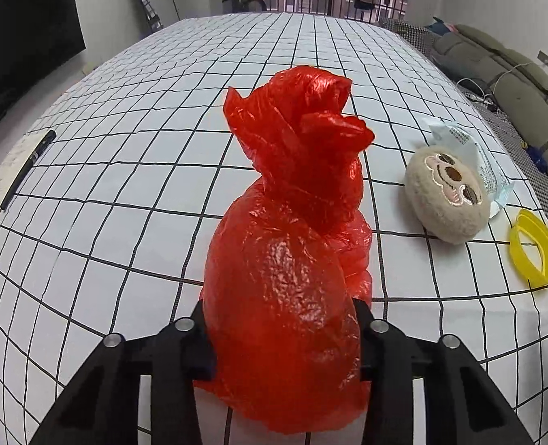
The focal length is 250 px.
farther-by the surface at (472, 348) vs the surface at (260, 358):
3 cm
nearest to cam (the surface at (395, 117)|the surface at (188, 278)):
the surface at (188, 278)
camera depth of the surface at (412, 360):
6 cm
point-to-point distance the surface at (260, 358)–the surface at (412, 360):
5 cm
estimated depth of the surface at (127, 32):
120 cm
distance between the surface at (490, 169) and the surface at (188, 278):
25 cm
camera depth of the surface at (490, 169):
15 cm
